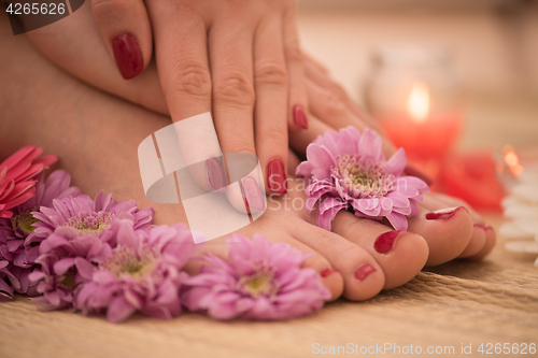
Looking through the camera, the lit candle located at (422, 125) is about 0.53 m away.
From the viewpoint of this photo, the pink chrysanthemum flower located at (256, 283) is 0.27 m away.
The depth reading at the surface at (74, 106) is 0.37 m.
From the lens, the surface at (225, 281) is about 0.27 m away.
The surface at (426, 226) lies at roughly 0.32 m from the camera.
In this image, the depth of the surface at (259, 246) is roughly 0.28 m.
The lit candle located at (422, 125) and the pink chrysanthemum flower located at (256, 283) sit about 0.29 m from each other.
